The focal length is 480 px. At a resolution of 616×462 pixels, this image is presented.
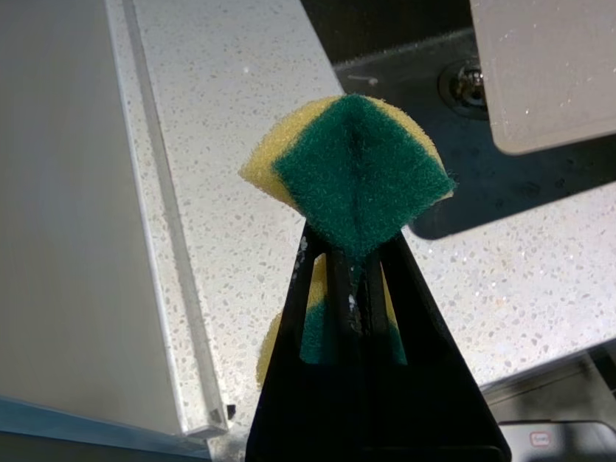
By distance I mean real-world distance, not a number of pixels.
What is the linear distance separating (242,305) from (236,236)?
0.053 metres

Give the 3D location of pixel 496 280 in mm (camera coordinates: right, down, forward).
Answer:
(125, 33, 317)

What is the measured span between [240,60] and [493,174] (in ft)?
1.183

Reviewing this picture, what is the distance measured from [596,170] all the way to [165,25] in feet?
1.789

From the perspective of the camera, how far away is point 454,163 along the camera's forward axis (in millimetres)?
629

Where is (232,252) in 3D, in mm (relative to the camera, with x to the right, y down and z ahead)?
(-54, 16, 340)

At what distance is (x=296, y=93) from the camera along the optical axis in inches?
16.02

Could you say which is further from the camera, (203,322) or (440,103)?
(440,103)

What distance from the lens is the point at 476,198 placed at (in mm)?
599

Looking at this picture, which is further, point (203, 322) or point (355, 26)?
point (355, 26)

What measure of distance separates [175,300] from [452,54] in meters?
0.600

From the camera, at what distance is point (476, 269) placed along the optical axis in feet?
1.056

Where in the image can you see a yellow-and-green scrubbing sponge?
[351,167]

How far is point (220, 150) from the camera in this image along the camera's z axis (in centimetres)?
38.4

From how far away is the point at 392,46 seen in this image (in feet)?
2.340

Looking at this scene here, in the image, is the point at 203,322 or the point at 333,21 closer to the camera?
the point at 203,322

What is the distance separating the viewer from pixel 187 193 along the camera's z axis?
36.7 centimetres

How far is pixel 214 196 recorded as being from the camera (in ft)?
1.193
